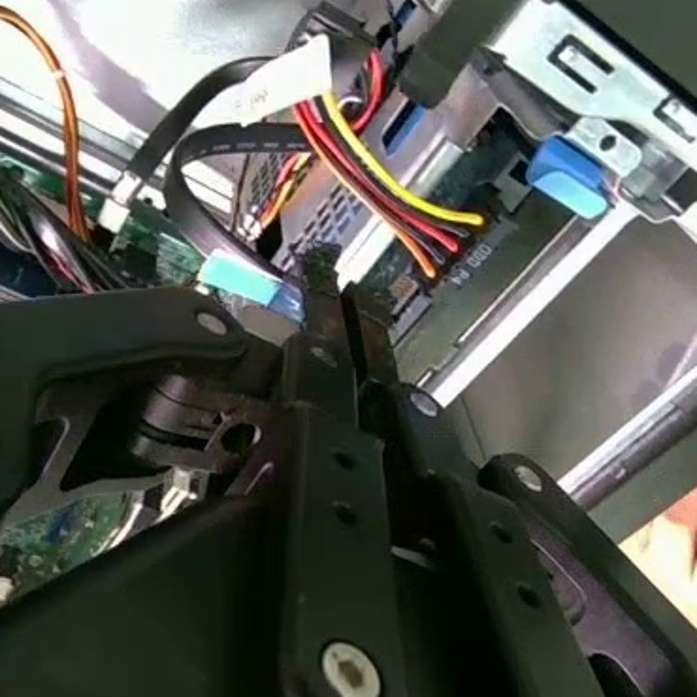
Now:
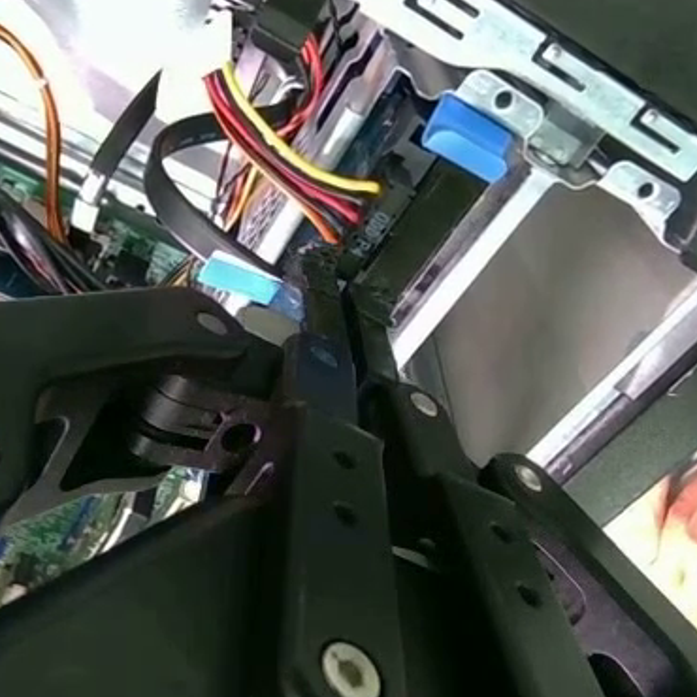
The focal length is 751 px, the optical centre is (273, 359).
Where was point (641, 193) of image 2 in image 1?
out of view
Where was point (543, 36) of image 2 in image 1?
[666, 93]
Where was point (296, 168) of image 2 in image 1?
[395, 196]
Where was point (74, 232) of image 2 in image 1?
[99, 232]
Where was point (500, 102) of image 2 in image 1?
[604, 145]
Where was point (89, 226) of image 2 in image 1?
[116, 227]
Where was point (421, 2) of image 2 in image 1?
[562, 58]
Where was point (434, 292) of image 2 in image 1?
[509, 314]
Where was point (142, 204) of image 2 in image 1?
[150, 198]
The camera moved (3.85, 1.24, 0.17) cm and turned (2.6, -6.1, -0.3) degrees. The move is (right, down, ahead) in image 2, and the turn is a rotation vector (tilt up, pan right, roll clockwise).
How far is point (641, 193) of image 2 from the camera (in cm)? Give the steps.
In image 1: out of view, so can't triangulate
Depth by eye ≈ 14.9 cm
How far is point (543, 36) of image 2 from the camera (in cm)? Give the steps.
In image 1: (666, 93)
Lens distortion: small
With the camera's turn undone = (666, 93) rotated by (-2.6, 6.1, 0.3) degrees = (768, 117)
Disparity in x = 768 − 543 = 225 px
Pixels from centre = 768 − 273 = 495 px
Depth = (focal length × move right − pixels from centre × move ahead) / disparity = (751 × 3.85 − 495 × 0.17) / 225 = (2891.35 − 84.15) / 225 = 2807.2 / 225 = 12.5 cm
